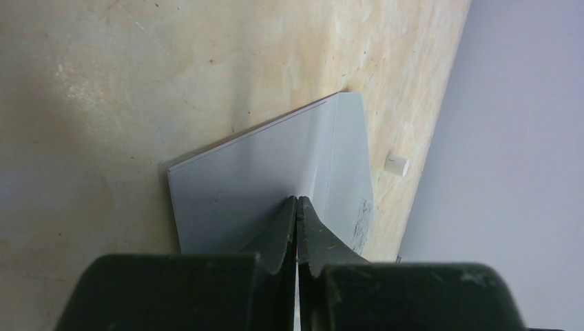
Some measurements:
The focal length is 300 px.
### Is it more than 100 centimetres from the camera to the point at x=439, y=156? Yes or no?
no

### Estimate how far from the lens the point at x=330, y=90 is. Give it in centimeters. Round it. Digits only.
16

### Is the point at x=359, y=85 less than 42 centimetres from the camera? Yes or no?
yes

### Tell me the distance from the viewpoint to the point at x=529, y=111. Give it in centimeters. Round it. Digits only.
58

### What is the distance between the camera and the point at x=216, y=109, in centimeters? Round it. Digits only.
9

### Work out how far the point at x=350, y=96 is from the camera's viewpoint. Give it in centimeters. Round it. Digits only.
18

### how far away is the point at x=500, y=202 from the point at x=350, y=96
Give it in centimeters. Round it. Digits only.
61

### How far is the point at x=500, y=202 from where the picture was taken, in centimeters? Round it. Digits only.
63

